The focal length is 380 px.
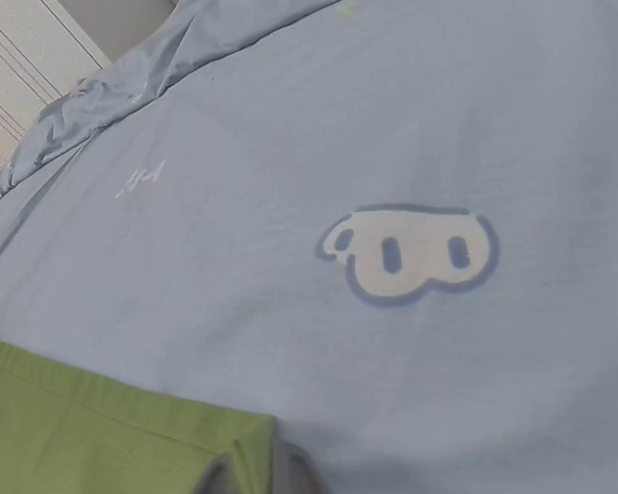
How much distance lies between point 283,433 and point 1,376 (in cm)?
17.3

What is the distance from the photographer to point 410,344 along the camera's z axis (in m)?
0.095

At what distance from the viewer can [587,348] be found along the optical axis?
0.073 m

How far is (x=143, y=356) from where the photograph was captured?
0.452 feet

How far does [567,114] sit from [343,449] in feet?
0.416

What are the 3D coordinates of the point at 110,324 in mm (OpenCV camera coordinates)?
(-96, 38, 164)

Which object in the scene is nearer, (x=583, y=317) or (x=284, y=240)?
(x=583, y=317)

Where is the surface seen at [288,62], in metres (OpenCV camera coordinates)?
(-0.013, -0.145, 0.280)

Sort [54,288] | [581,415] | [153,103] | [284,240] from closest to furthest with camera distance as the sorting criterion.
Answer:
[581,415]
[284,240]
[54,288]
[153,103]

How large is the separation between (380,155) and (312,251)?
4.9 cm

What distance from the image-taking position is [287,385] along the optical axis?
0.103m

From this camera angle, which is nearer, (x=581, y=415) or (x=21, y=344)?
(x=581, y=415)

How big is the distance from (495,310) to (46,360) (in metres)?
0.185

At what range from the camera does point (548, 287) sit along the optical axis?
86 mm

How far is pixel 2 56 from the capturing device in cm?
106.0

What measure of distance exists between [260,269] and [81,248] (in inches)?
7.23

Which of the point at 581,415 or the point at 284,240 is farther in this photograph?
the point at 284,240

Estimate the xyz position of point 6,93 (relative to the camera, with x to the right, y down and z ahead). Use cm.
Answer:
(-124.8, -66.9, 120.8)

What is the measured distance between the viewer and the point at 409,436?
0.080 metres

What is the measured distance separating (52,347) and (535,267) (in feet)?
0.738

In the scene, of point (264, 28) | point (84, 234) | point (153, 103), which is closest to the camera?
point (84, 234)

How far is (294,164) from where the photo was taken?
175 millimetres

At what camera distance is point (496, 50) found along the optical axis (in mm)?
157
